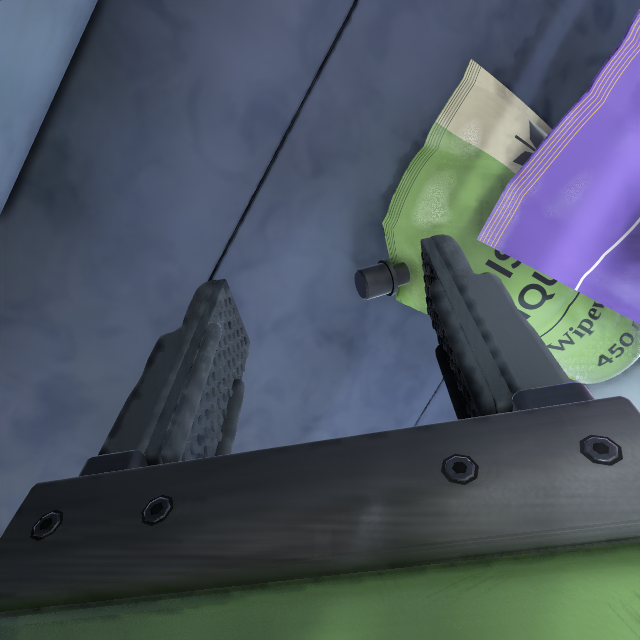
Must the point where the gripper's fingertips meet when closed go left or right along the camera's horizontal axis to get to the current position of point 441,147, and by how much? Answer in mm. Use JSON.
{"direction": "right", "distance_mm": 57}

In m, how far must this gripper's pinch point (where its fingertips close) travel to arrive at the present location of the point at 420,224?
0.093

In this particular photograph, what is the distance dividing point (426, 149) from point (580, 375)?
17.3 centimetres

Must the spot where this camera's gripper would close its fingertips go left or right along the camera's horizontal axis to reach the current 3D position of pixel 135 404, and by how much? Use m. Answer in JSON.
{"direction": "left", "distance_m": 0.045}

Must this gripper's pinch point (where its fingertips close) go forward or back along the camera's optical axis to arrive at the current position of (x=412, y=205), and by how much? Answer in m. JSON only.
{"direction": "forward", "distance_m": 0.070}

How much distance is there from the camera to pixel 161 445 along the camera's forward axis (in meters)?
0.090

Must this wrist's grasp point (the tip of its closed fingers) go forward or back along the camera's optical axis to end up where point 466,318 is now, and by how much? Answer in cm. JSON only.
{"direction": "back", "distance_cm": 5.1}

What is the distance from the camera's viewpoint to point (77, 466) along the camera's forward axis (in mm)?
263

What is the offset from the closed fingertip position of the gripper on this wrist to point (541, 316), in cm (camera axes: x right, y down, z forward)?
(11.6, 0.7, 8.4)

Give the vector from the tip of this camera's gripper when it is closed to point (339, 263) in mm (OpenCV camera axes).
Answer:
(9, -27, 126)

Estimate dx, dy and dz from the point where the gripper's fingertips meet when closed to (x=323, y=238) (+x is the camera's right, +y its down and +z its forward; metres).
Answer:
(-0.001, -0.041, 0.117)

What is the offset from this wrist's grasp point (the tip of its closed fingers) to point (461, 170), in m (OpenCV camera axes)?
(0.068, -0.066, 0.068)

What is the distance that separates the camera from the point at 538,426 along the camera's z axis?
0.062m

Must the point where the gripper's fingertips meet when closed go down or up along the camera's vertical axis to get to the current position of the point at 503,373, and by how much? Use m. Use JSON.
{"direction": "down", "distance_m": 0.019}

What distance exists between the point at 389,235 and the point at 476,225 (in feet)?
0.146

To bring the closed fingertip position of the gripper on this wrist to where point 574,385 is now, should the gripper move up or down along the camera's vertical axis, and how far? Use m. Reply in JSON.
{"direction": "down", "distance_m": 0.020}

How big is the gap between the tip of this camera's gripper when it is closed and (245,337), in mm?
34

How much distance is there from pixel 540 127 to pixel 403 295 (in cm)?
11.0

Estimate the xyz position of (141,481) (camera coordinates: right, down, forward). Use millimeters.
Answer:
(-28, 25, 69)

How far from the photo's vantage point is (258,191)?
9.83 inches
